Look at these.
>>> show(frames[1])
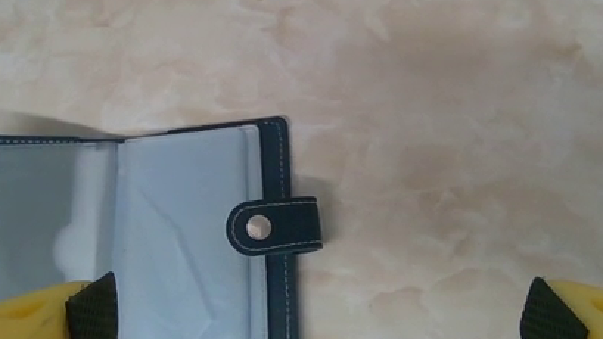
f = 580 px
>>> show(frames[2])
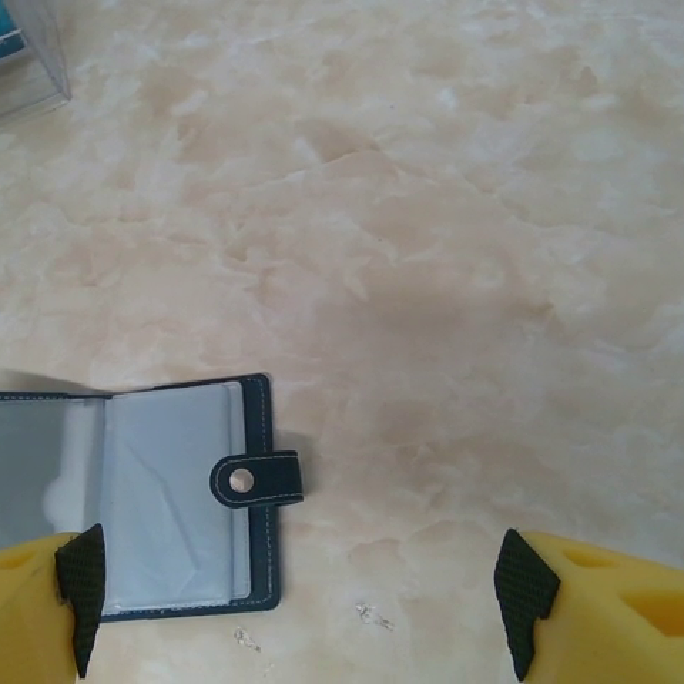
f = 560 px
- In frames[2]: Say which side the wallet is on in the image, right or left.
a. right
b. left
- b. left
